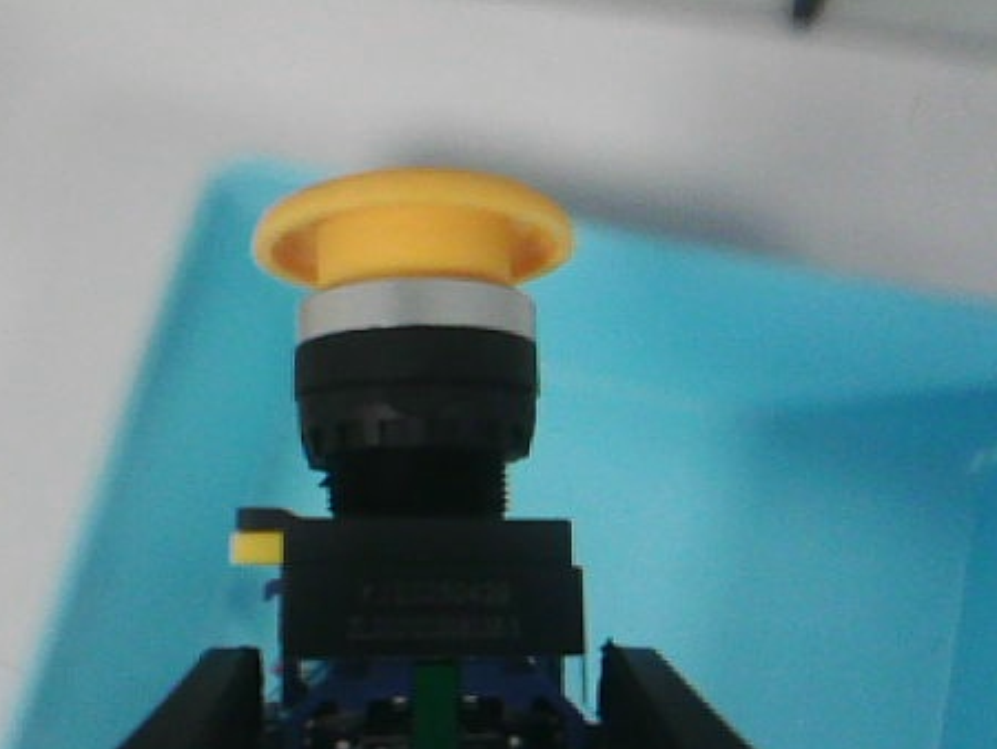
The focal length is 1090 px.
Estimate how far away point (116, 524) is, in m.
0.266
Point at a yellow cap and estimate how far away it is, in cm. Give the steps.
Location: (397, 222)
Endpoints: (257, 229), (570, 225)
Size in pixels = √((570 - 257)² + (229 - 225)²) = 313 px
Physical size ≈ 3.6 cm
Depth = focal length · physical size / size in pixels = 1090 · 3.6 / 313 = 12.5 cm
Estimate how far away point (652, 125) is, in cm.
39.3
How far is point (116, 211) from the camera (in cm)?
39.8
